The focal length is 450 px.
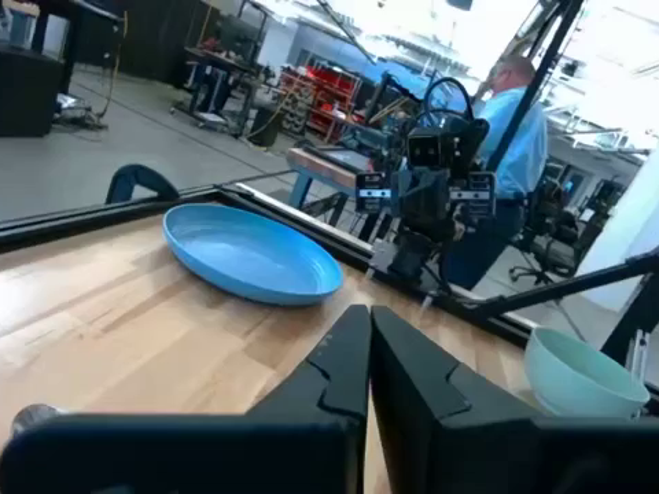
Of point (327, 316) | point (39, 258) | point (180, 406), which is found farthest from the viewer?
point (327, 316)

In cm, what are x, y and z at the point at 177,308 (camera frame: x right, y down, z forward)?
(-15.4, 6.2, 45.4)

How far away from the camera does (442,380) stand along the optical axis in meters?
0.07

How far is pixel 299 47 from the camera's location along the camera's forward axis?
497.4 cm

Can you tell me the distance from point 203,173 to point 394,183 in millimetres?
3170

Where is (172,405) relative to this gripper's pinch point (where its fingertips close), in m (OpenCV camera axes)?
(-0.130, 0.099, 0.224)

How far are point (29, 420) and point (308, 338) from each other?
28.5cm

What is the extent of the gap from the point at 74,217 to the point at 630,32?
5.62 m

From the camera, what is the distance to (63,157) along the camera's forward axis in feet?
10.39

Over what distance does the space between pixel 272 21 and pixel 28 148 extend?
3006 millimetres

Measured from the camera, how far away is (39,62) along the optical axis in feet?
9.93

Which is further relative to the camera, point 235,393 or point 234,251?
point 234,251

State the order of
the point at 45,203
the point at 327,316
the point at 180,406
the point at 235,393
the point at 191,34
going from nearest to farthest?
the point at 180,406 < the point at 235,393 < the point at 327,316 < the point at 45,203 < the point at 191,34

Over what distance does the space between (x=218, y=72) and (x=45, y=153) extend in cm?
227.6

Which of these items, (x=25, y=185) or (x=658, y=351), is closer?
(x=25, y=185)

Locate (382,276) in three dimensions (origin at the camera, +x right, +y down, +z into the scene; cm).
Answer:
(9.0, 5.0, 76.0)

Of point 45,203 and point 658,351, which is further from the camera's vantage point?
point 658,351

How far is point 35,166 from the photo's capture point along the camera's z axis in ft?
9.27

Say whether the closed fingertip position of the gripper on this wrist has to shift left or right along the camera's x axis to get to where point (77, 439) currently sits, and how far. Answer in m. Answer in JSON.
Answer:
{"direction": "left", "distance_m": 0.031}

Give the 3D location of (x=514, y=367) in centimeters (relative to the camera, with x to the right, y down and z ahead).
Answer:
(27.2, 17.7, 64.8)

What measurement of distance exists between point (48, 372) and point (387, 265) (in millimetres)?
542

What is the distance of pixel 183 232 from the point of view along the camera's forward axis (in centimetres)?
61.2

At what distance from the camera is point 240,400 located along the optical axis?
366 mm

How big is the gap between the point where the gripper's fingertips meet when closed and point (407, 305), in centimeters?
61.4

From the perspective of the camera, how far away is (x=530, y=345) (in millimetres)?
567

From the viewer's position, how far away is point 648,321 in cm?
67.0

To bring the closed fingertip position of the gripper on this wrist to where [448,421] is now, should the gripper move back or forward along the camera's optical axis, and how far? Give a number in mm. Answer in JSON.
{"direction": "back", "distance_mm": 52}
